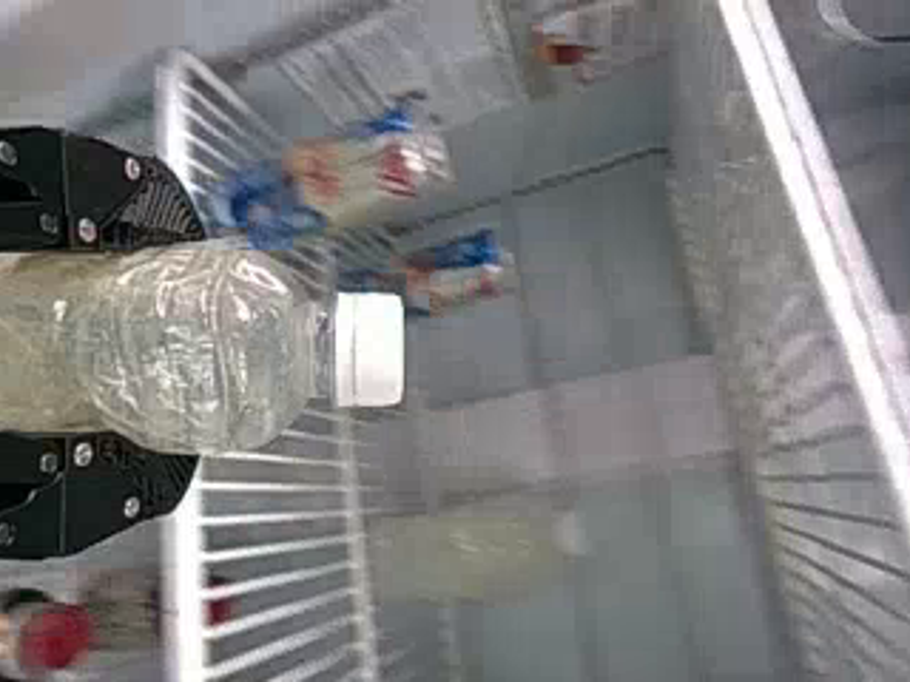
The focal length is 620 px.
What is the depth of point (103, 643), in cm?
51.8
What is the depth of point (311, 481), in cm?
42.1
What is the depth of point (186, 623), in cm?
26.9
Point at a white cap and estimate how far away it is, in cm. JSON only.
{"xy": [368, 314], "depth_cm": 16.0}
